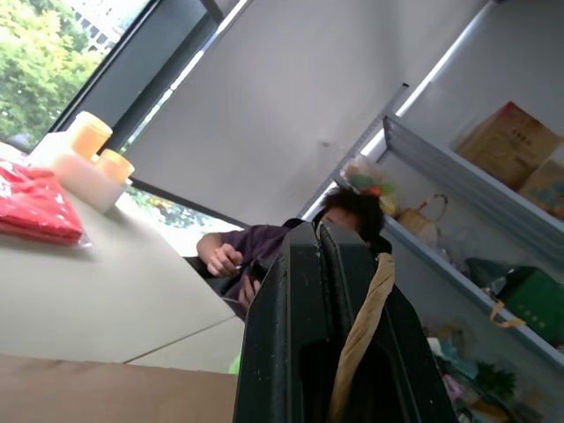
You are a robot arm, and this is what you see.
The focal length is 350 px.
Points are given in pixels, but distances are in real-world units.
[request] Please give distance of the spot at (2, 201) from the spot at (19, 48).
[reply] Around 30.1 inches.
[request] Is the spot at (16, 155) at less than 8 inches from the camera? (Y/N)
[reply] N.
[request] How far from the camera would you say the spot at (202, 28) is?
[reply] 38.1 inches, roughly.
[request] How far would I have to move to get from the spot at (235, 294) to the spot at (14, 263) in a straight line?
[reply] Estimated: 26.1 inches.
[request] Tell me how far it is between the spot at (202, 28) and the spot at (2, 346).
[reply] 36.8 inches or so.
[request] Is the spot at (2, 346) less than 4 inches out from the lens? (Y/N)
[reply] N.
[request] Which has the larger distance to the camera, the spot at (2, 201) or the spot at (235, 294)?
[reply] The spot at (235, 294) is further away.
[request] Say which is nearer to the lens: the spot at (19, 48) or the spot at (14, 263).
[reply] Looks like the spot at (14, 263).
